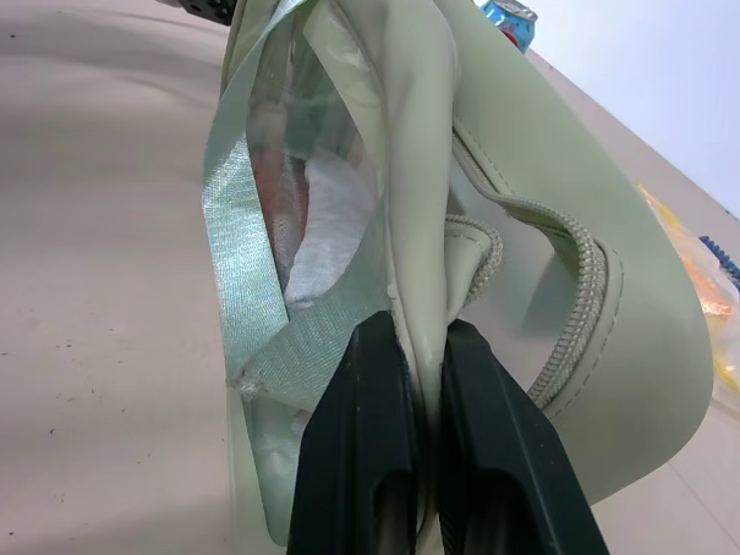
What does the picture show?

A black gripper is pinching a pale green zippered bag with clear panels and cloth-like items inside, above a light surface with a can and a plastic package nearby.

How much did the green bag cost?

Can't tell from the photo.

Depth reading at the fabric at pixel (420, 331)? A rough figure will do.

3 inches

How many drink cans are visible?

Just one.

